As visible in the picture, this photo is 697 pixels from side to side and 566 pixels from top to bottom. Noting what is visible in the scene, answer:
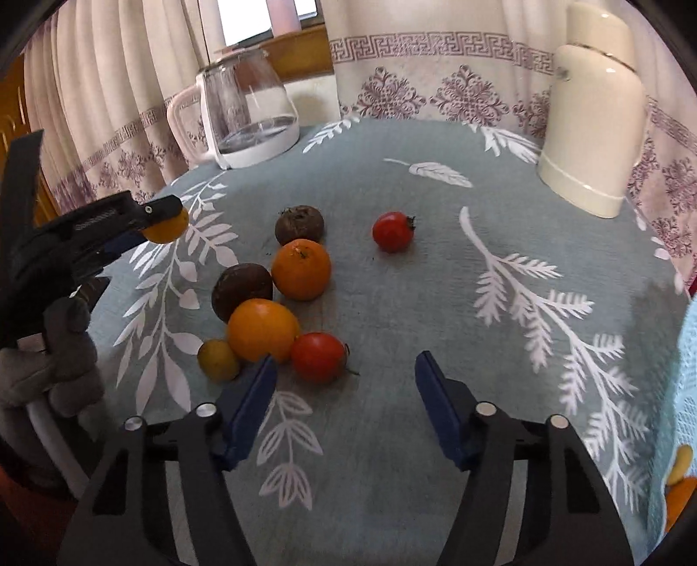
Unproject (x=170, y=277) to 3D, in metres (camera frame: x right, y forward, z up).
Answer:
(-0.168, 0.218, 0.010)

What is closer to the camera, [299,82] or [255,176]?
[255,176]

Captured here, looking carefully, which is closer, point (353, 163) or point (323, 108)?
point (353, 163)

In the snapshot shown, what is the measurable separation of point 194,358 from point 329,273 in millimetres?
109

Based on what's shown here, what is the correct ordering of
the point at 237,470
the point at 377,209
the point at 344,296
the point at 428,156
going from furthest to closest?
the point at 428,156 > the point at 377,209 > the point at 344,296 > the point at 237,470

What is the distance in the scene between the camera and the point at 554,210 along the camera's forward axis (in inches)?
7.82

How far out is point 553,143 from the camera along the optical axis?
7.94 inches

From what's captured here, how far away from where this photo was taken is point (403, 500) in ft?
0.293

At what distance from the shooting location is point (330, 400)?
0.420 feet

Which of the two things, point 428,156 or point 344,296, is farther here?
point 428,156

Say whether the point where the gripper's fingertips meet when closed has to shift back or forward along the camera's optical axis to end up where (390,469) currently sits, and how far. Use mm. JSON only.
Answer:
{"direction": "back", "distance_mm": 29}

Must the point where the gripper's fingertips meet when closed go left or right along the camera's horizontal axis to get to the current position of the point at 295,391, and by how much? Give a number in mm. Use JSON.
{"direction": "left", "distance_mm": 28}

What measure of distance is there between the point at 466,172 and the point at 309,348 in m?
0.245

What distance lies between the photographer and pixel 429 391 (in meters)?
0.091

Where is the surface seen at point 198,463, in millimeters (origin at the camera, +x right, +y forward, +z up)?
(-36, 48, -43)

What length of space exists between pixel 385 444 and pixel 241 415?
7.2 cm

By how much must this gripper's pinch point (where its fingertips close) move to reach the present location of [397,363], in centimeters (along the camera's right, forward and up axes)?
(2.6, 0.7, -0.3)

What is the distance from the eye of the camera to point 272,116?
342 mm

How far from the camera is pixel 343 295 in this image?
172mm

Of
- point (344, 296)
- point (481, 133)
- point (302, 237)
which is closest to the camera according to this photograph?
point (344, 296)

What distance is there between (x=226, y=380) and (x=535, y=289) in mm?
202

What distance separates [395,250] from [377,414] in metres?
0.112

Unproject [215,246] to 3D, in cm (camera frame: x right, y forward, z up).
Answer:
(-12.4, 23.4, 3.9)

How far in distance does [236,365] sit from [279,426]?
1.68 inches

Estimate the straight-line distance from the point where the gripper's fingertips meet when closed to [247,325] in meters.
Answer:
0.056

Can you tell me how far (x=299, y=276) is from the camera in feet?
0.520

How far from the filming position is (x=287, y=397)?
132mm
